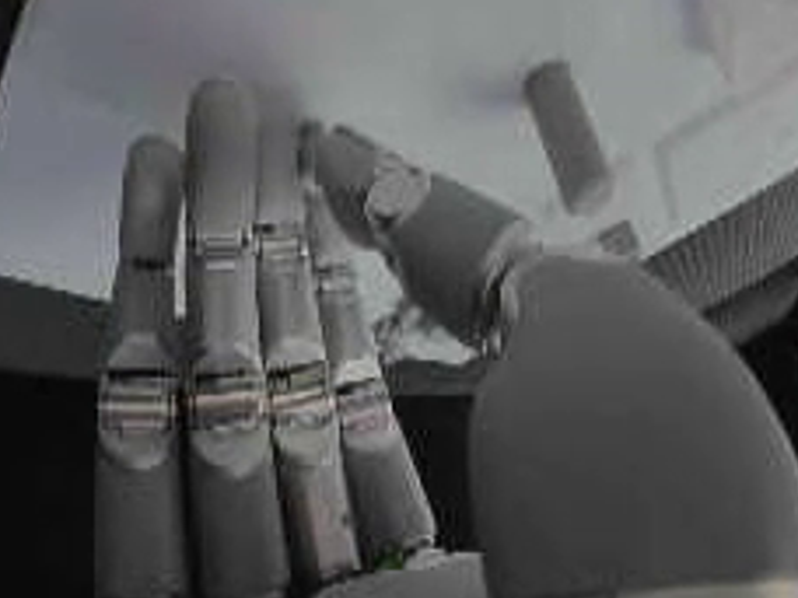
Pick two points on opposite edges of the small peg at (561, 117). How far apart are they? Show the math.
True size ≈ 4.0 cm
Opposite edges: (541, 63), (594, 207)
Size in the image = √((594 - 541)² + (207 - 63)²) = 153 px
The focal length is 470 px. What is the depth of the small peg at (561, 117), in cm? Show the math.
Depth = focal length · true size / size in the image = 470 · 4.0 / 153 = 12.3 cm
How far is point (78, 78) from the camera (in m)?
0.09
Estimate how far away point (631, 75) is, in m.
0.17
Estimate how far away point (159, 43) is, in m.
0.09
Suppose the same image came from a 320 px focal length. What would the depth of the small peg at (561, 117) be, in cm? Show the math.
Depth = focal length · true size / size in the image = 320 · 4.0 / 153 = 8.4 cm
